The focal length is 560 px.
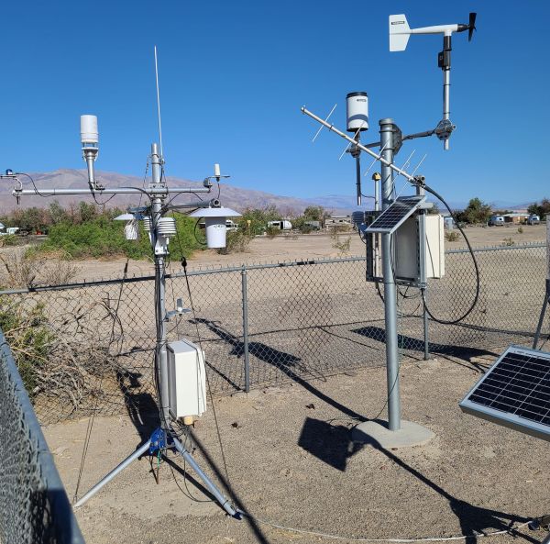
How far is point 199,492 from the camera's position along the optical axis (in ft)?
14.5

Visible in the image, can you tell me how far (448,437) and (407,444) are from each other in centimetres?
49

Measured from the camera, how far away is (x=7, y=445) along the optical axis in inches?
108

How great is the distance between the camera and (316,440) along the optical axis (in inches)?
212

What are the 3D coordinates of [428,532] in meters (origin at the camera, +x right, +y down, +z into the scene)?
(1.04, 1.76, 3.82)

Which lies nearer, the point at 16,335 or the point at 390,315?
the point at 390,315

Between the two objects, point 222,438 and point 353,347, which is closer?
point 222,438

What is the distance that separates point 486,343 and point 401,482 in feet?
15.1

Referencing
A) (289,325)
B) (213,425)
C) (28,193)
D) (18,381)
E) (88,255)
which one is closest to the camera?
(18,381)

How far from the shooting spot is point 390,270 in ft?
16.5

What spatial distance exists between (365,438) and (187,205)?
2754 millimetres

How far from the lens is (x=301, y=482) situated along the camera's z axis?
458 centimetres

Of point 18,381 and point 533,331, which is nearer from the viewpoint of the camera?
point 18,381

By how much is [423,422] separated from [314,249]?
26.1 meters

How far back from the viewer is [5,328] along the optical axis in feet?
20.3

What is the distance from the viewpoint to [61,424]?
580cm

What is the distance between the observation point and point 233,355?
327 inches

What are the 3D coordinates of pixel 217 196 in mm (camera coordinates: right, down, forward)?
(-433, -568, 4270)

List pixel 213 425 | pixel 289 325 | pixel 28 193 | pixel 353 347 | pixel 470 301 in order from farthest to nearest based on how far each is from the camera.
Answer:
pixel 470 301 → pixel 289 325 → pixel 353 347 → pixel 213 425 → pixel 28 193

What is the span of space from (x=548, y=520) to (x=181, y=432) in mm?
3158

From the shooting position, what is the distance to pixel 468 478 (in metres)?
4.56

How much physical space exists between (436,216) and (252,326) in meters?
5.73

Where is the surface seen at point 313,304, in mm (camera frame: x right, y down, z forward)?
(822, 693, 12203)
